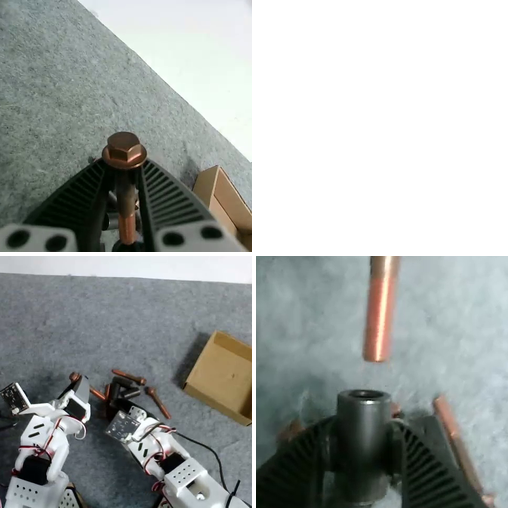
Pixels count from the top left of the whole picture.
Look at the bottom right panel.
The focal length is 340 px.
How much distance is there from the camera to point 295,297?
222mm

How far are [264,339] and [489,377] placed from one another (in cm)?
17.4

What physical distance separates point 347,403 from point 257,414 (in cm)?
7.8

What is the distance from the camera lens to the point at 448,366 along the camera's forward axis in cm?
25.8

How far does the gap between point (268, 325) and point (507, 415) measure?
18.2 cm

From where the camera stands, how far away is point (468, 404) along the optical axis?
0.246 metres

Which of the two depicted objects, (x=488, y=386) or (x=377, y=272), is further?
(x=488, y=386)

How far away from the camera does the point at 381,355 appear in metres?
0.111

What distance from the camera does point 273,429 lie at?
6.74 inches

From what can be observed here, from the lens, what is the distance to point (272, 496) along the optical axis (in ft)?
0.285

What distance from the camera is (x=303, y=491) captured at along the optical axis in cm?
9.1

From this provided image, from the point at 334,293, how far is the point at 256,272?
53 millimetres

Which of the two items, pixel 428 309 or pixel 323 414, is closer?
pixel 323 414

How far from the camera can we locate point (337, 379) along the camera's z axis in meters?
0.204

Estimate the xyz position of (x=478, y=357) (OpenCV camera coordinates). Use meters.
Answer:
(0.079, -0.020, 0.280)

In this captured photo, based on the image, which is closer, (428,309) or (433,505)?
(433,505)

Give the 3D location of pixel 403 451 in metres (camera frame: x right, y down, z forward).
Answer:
(0.007, 0.022, 0.108)

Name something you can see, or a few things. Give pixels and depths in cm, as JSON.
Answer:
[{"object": "loose bolt", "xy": [457, 441], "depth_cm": 21.4}, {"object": "dark sleeve", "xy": [361, 422], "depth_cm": 11.3}]
